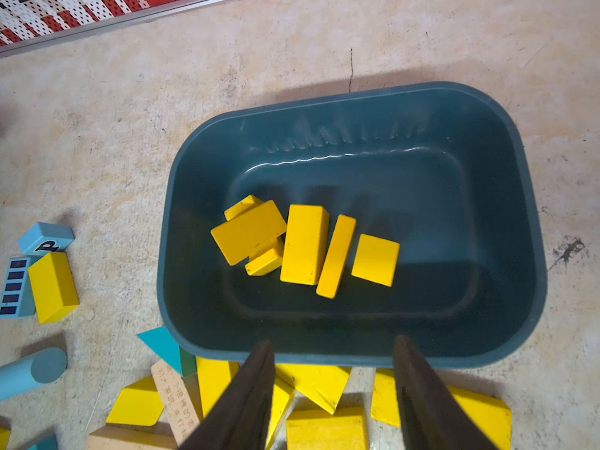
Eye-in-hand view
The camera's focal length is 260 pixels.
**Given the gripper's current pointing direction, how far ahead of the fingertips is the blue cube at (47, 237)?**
About 16.2 cm along the axis.

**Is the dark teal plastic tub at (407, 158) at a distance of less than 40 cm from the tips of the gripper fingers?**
Yes.

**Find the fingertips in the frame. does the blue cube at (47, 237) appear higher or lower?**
In the frame, the blue cube at (47, 237) appears higher than the fingertips.

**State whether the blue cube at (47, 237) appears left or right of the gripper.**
The blue cube at (47, 237)? left.

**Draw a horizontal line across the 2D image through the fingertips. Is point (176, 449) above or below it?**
Point (176, 449) appears below the fingertips in the 2D image.

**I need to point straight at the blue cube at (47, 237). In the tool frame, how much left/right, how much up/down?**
The gripper should go 29.0 cm left and 5.1 cm down.

